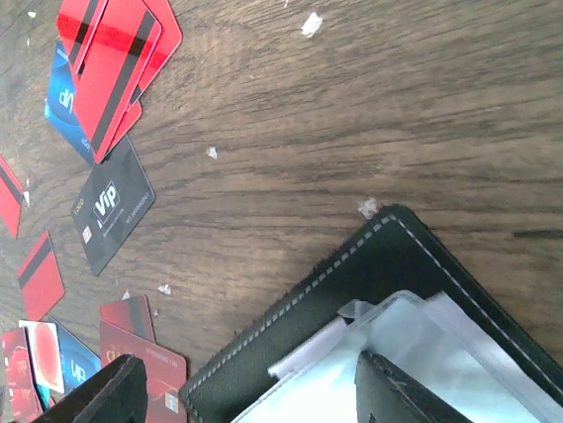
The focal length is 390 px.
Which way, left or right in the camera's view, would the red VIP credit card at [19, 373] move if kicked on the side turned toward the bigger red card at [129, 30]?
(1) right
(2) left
(2) left
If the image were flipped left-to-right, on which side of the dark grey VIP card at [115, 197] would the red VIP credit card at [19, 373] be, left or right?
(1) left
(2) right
(2) right
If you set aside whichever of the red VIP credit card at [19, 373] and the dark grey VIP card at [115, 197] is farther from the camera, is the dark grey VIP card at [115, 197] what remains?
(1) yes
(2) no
(1) yes
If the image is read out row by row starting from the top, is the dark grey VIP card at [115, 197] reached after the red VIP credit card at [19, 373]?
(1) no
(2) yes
(1) no
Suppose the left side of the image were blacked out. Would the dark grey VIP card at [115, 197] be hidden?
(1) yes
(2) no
(1) yes
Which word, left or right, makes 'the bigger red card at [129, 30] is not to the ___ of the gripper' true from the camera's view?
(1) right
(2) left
(1) right
